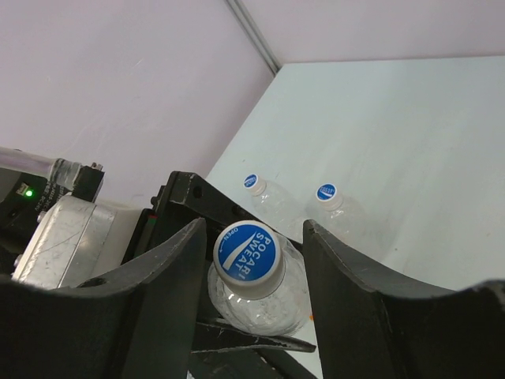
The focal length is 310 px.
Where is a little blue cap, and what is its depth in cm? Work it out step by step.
Position in the image: (248, 254)
Opposite edges: (216, 268), (281, 252)
Size in pixels = √((281 - 216)² + (268 - 252)²) = 67 px
Real size ≈ 2.9 cm
Distance = focal length × real size / size in pixels = 310 × 2.9 / 67 = 13.4 cm
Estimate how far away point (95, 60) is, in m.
0.70
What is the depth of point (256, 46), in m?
0.97
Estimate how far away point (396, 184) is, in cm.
58.4
